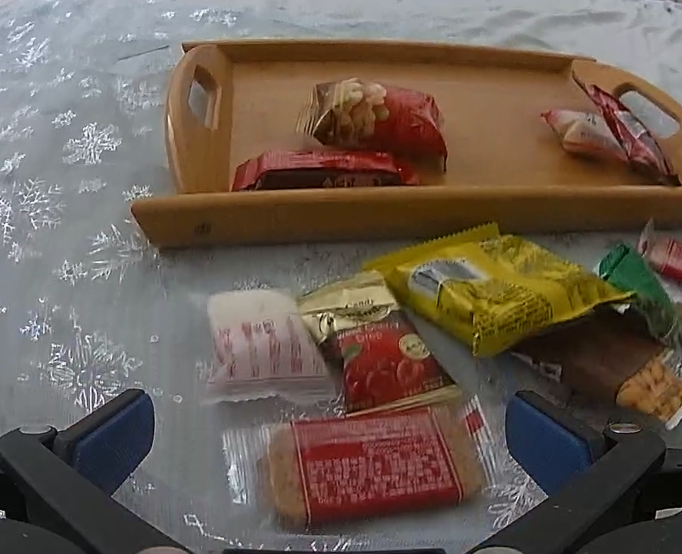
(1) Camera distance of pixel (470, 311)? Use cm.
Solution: 19.2 centimeters
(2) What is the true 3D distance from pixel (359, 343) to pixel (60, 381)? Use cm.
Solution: 10.6 centimeters
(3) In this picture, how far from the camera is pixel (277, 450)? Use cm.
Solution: 16.5 centimeters
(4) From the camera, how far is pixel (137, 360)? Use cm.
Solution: 19.3 centimeters
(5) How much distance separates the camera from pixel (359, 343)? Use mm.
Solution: 195 millimeters
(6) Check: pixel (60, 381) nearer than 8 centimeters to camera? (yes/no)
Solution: No
